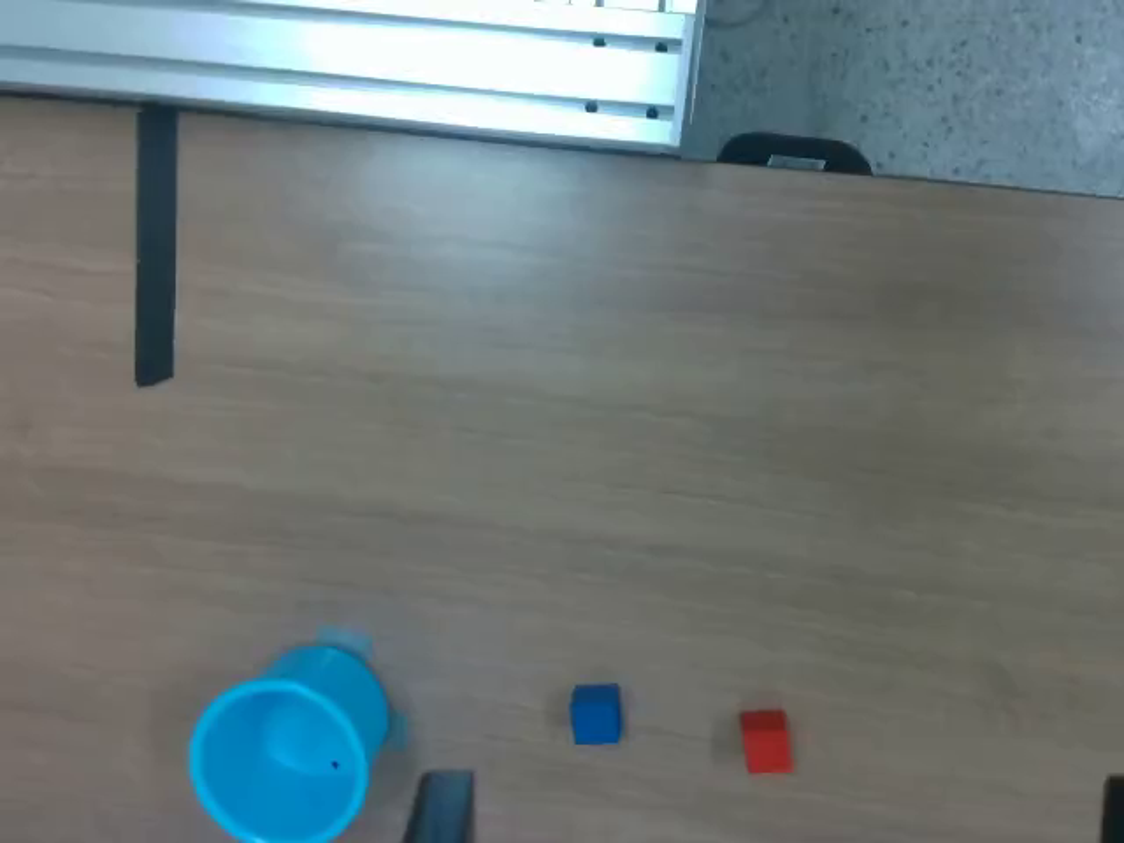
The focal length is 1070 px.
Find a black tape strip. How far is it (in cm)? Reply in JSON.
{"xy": [158, 122], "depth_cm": 59.7}
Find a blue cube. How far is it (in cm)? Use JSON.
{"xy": [594, 703], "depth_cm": 61.1}
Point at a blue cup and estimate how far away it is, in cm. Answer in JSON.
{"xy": [287, 747], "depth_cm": 65.9}
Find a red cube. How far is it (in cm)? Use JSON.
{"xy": [766, 742], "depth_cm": 60.0}
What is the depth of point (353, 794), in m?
0.59
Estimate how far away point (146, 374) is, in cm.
62.6
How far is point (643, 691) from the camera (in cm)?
63.0
